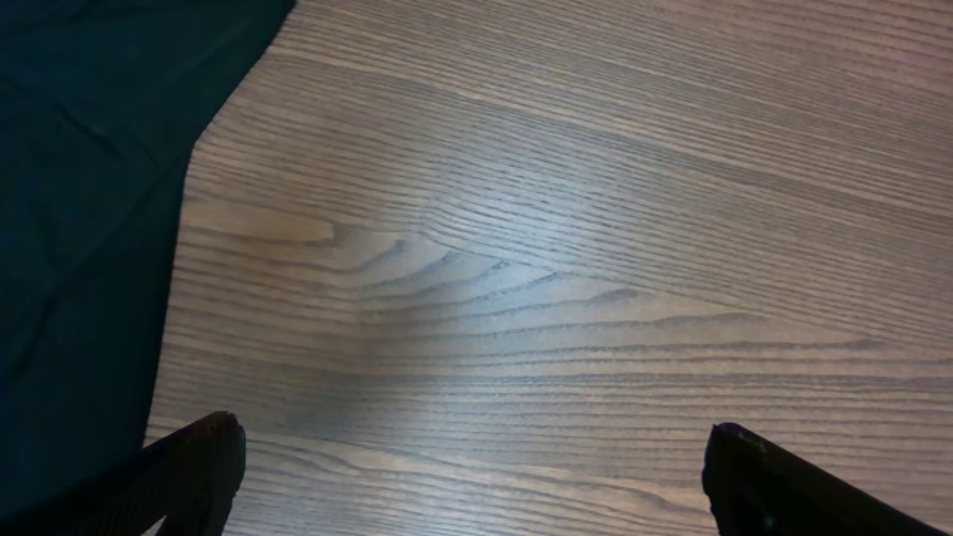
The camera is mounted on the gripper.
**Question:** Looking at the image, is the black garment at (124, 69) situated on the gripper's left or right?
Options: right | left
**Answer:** left

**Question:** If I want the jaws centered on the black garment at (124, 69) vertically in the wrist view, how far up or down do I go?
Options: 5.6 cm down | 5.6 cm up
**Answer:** 5.6 cm up

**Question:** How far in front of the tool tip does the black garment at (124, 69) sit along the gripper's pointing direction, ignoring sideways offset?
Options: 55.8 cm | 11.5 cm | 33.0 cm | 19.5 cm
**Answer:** 19.5 cm

